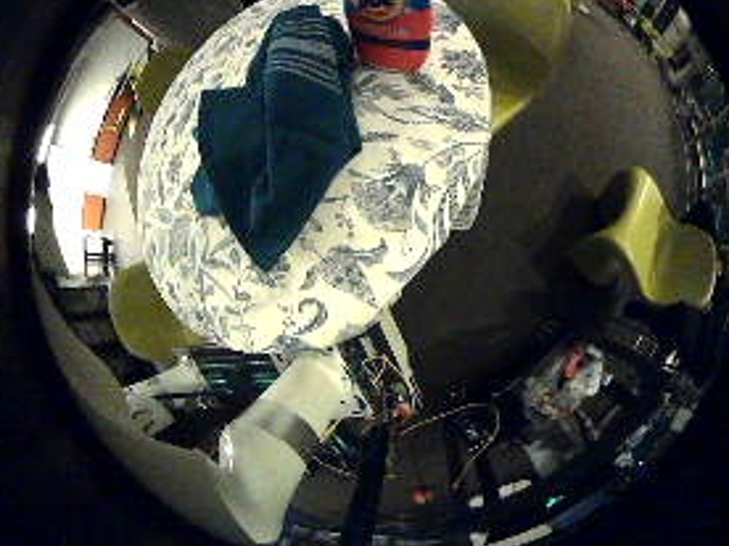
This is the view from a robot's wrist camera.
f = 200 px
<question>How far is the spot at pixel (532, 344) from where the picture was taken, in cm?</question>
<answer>93.4 centimetres</answer>
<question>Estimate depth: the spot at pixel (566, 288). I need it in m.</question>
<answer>0.831 metres</answer>
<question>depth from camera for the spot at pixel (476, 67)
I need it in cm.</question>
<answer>14.8 centimetres</answer>
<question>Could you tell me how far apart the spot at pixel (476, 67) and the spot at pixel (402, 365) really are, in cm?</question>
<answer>98.6 centimetres</answer>
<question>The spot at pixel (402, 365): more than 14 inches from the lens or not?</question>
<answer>Yes</answer>
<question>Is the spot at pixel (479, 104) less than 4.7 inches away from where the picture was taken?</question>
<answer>No</answer>
